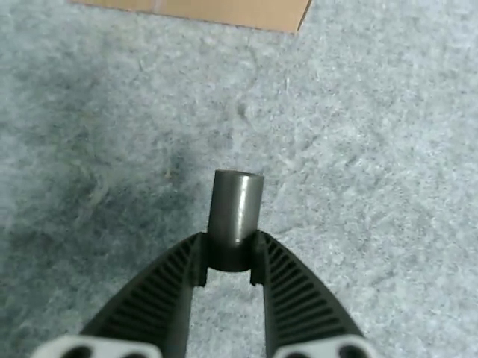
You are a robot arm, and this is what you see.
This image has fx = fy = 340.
**Question:** How wide must the gripper open to fit around the dark sleeve at (236, 205), in cm?
**Answer:** 1.9 centimetres

**Question:** Can you tell me whether the dark sleeve at (236, 205) or the box at (202, 11) is closer to the camera?
**Answer:** the dark sleeve

**Question:** longest dimension the dark sleeve at (236, 205)
In cm, please.
**Answer:** 3.7 centimetres

